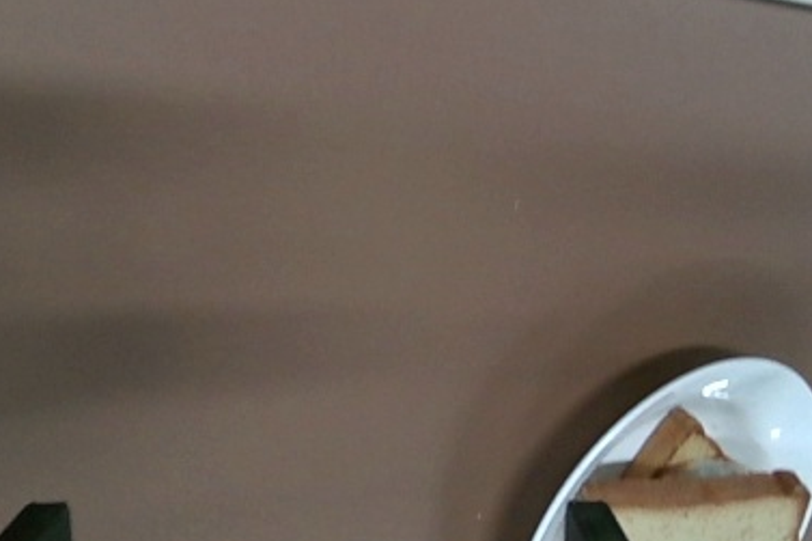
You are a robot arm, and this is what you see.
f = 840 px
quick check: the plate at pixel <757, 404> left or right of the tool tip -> right
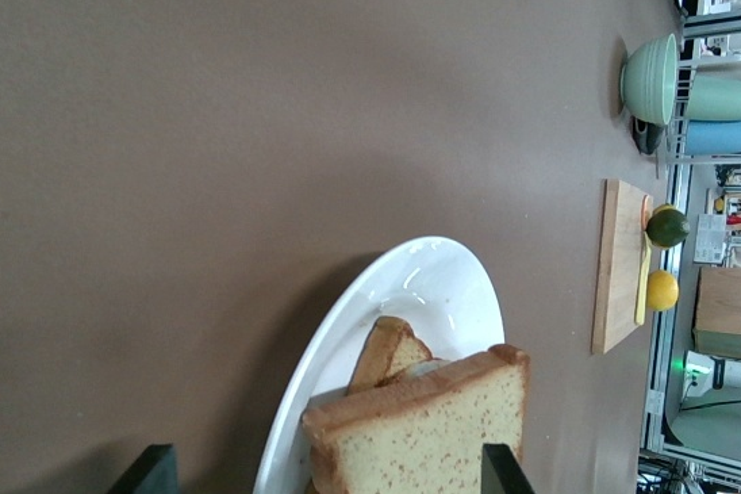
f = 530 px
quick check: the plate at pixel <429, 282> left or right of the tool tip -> right
